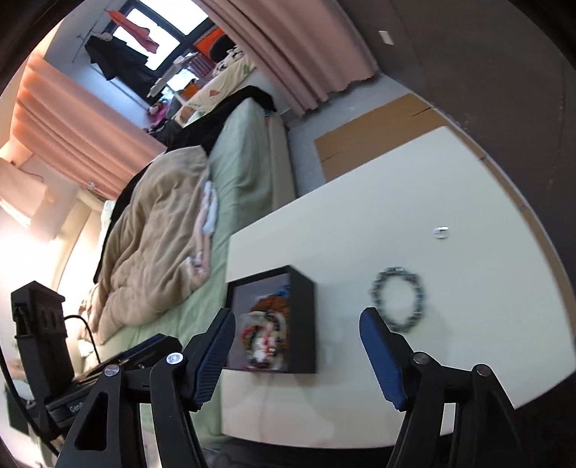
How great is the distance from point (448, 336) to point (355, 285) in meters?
0.121

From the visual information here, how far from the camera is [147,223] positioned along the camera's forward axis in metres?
0.642

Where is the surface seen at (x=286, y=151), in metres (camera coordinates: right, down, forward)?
(-0.012, -0.441, 1.183)

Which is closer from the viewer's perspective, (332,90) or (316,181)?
(316,181)

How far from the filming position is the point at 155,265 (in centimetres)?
48.7

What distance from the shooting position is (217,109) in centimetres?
112.6

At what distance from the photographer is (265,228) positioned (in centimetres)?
40.6

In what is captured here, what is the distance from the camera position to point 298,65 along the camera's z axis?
1.199 metres

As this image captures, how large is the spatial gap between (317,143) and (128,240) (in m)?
1.093

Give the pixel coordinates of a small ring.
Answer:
[441,232]

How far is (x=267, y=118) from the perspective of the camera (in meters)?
1.200

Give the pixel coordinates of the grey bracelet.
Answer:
[398,302]

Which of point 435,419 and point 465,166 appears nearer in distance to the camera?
point 435,419

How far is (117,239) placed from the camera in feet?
2.452

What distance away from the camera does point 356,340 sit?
217 millimetres

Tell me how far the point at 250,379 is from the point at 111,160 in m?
2.206

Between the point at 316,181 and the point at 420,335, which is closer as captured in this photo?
the point at 420,335

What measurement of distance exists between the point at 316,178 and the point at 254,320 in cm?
94.2

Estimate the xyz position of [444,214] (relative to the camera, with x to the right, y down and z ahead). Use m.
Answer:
(0.177, -0.026, 0.221)
